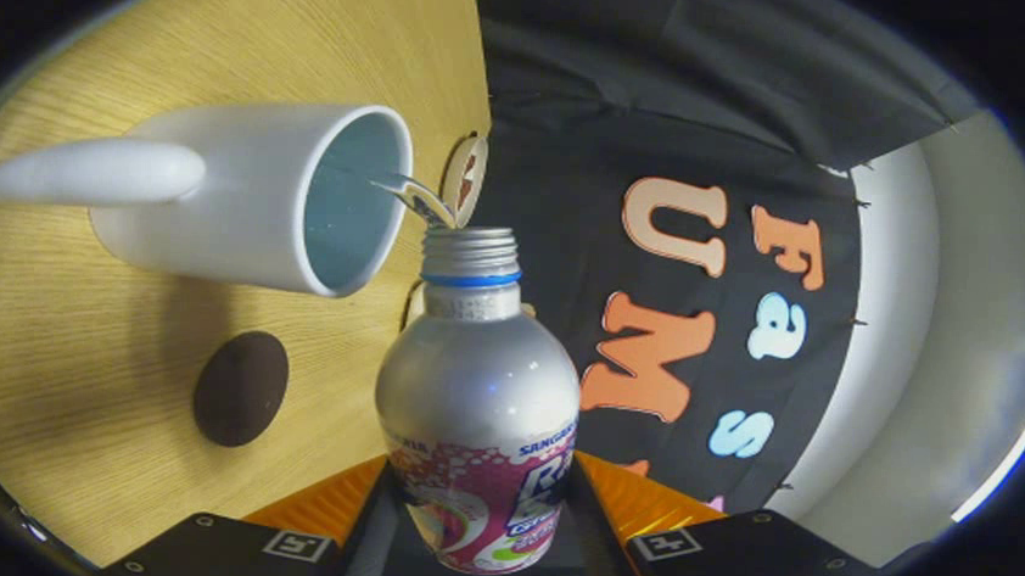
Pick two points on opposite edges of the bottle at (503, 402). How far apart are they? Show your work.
True size ≈ 6.2 cm
Endpoints: (375, 391), (578, 409)
Apparent size = √((578 - 375)² + (409 - 391)²) = 204 px
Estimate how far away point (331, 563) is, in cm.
6.6
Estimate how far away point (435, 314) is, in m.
0.11
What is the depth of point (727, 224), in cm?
72.8
